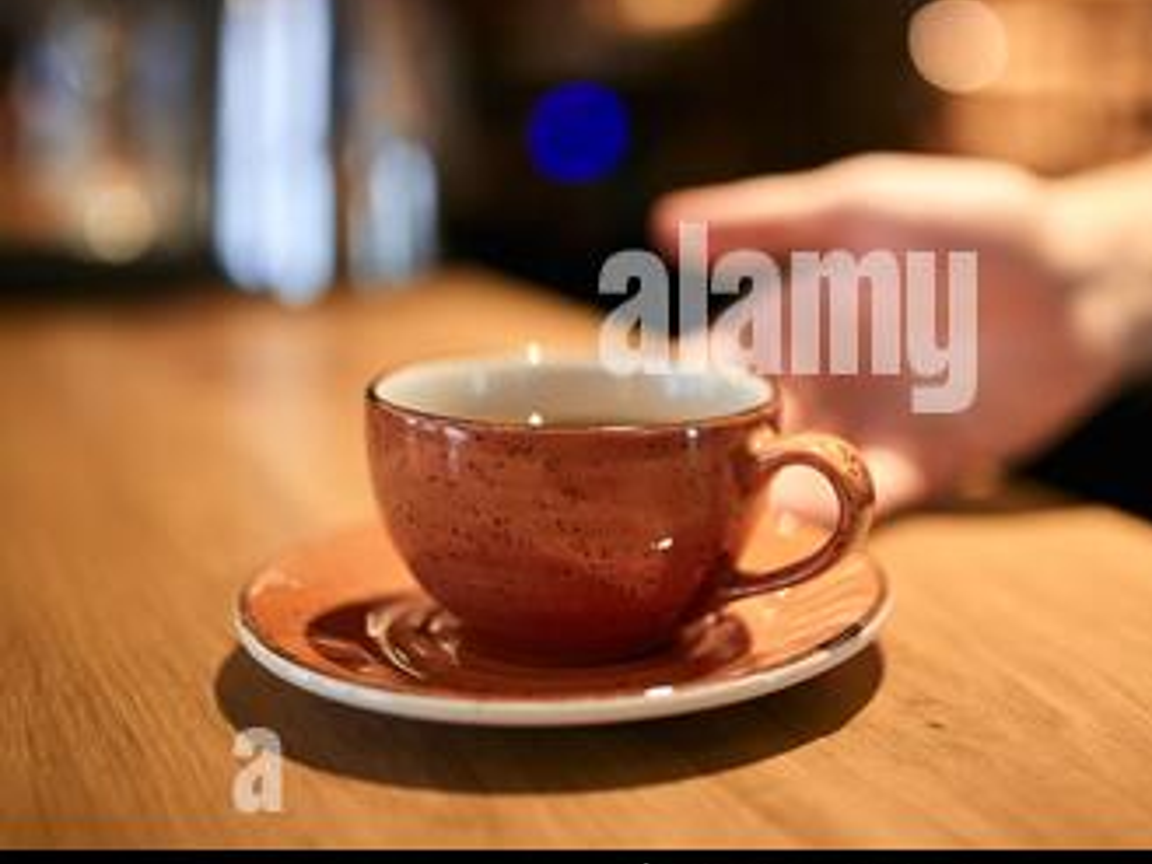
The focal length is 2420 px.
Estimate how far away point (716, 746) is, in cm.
54.1
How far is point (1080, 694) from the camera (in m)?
0.575
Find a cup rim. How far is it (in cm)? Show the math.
Position in the image: (579, 428)
Edges: (365, 393), (779, 404)
Apparent span = √((779 - 365)² + (404 - 393)²) = 414 px
Actual span ≈ 10.0 cm
Depth = focal length × actual span / apparent span = 2420 × 10.0 / 414 = 58.5 cm
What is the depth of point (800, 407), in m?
0.797
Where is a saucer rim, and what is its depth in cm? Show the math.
Position in the image: (568, 708)
Edges: (260, 666), (870, 645)
Apparent span = √((870 - 260)² + (666 - 645)²) = 610 px
Actual span ≈ 13.2 cm
Depth = focal length × actual span / apparent span = 2420 × 13.2 / 610 = 52.4 cm
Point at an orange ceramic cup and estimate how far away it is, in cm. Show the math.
Position in the image: (590, 494)
Edges: (372, 480), (870, 512)
Apparent span = √((870 - 372)² + (512 - 480)²) = 499 px
Actual span ≈ 11.6 cm
Depth = focal length × actual span / apparent span = 2420 × 11.6 / 499 = 56.3 cm
